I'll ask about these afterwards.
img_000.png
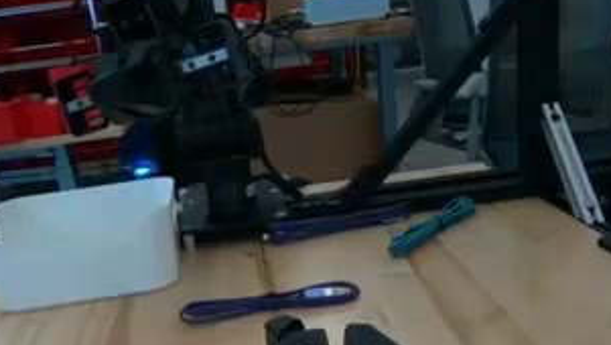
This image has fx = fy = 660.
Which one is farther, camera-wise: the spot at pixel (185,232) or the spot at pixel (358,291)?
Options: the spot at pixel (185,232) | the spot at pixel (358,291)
the spot at pixel (185,232)
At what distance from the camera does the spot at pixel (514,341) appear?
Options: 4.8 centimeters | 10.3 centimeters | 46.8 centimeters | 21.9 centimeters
46.8 centimeters
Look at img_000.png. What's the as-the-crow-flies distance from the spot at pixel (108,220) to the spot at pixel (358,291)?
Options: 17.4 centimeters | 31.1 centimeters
31.1 centimeters
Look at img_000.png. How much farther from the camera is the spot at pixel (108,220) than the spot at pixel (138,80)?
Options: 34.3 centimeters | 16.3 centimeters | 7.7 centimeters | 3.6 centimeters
16.3 centimeters
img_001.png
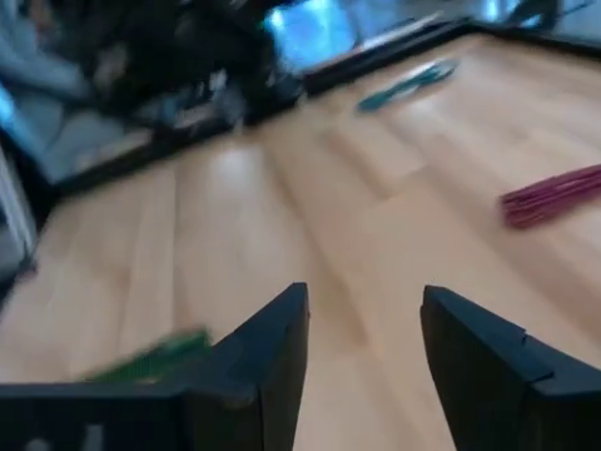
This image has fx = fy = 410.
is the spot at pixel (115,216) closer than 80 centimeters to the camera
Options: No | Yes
Yes
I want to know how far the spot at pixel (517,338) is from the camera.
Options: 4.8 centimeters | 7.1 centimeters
7.1 centimeters
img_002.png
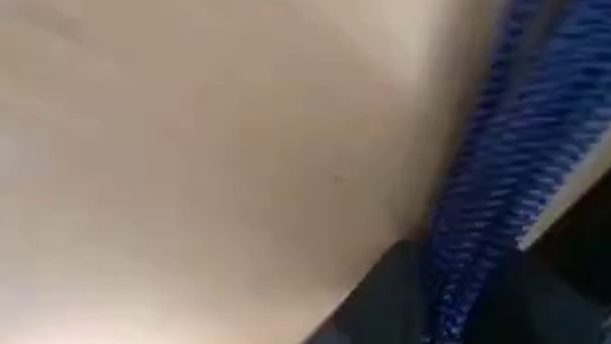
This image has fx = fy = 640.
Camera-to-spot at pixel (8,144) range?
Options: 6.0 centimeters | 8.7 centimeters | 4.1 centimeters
8.7 centimeters
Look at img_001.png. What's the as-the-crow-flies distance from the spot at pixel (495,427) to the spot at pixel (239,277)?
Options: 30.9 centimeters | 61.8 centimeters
30.9 centimeters
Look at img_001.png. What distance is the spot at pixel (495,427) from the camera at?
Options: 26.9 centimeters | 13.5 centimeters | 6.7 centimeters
6.7 centimeters
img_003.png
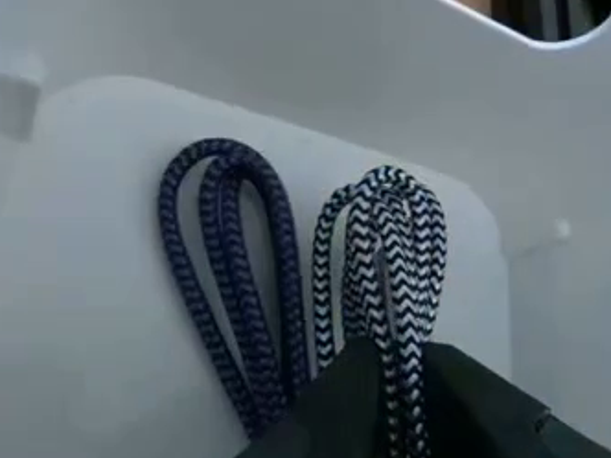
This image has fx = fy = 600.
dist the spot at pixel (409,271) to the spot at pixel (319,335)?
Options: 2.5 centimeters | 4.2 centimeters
2.5 centimeters
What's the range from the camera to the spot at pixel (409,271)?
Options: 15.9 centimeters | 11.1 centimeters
11.1 centimeters
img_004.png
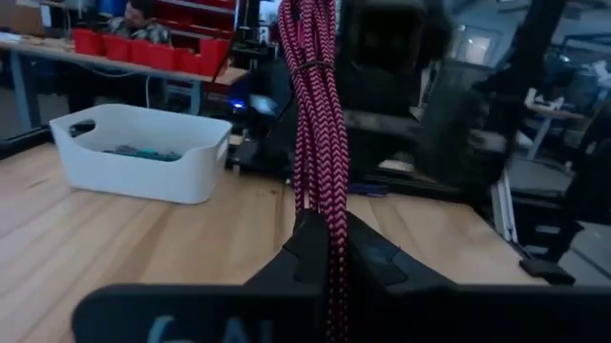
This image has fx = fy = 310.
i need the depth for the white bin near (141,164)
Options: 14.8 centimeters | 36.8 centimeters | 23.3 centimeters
36.8 centimeters
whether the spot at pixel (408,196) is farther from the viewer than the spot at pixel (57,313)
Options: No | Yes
Yes
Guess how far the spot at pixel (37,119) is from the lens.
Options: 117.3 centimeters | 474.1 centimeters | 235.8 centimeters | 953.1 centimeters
235.8 centimeters
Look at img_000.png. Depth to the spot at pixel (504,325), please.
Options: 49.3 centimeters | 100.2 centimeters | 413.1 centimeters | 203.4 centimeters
49.3 centimeters
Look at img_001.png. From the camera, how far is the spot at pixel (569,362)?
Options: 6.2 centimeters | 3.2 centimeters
6.2 centimeters
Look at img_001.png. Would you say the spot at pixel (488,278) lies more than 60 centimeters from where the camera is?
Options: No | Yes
No
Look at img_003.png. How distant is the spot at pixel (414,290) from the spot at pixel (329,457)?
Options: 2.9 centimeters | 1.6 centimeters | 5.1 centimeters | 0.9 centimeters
5.1 centimeters
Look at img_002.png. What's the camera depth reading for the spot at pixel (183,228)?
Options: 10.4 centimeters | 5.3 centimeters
10.4 centimeters
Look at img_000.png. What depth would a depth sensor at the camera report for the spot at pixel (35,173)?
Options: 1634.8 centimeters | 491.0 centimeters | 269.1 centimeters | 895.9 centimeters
269.1 centimeters
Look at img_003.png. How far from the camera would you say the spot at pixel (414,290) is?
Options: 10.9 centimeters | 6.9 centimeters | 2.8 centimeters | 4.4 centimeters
10.9 centimeters
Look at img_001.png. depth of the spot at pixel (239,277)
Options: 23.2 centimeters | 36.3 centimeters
36.3 centimeters
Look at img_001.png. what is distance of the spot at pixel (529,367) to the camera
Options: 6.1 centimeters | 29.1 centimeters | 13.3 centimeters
6.1 centimeters
